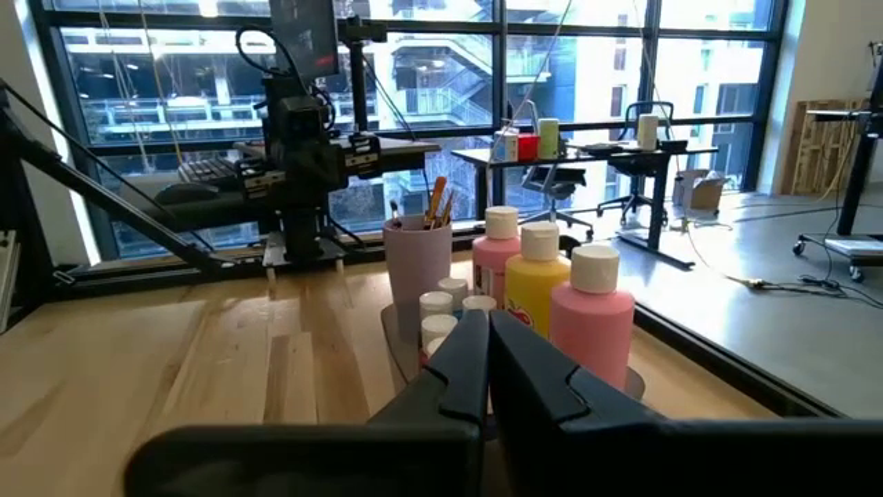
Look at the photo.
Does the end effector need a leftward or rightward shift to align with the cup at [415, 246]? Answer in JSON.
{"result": "left"}

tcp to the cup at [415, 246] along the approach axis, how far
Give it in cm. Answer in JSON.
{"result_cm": 33.4}

